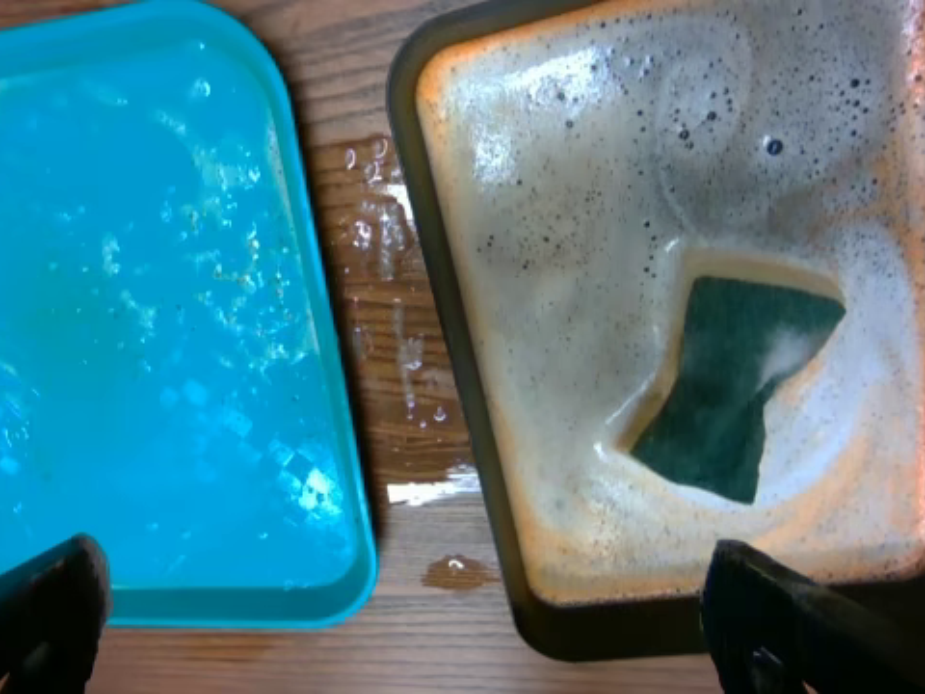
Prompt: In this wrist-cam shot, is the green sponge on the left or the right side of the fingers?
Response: right

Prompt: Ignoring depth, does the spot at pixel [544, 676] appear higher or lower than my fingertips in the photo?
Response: lower

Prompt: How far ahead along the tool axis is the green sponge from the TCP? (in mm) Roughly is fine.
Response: ~137mm

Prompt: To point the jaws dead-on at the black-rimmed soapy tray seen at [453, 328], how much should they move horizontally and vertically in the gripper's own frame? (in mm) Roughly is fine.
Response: 21mm right, 33mm down

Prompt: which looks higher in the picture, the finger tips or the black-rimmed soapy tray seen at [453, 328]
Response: the black-rimmed soapy tray seen at [453, 328]

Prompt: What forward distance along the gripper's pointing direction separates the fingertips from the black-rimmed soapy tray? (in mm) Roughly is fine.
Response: ~172mm

